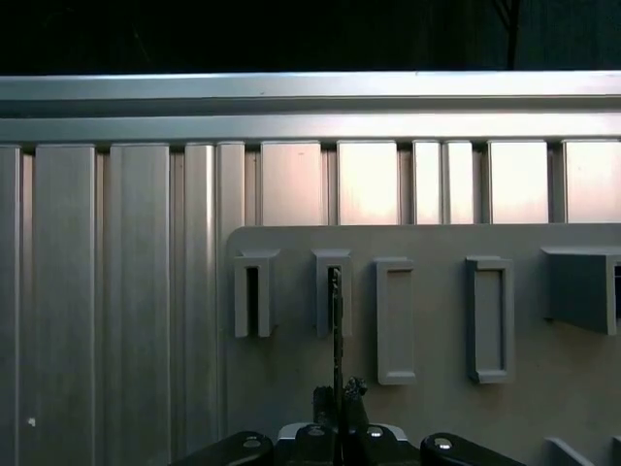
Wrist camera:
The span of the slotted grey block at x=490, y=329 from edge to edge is 21 millimeters.
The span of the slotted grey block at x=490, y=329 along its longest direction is 59 millimeters.
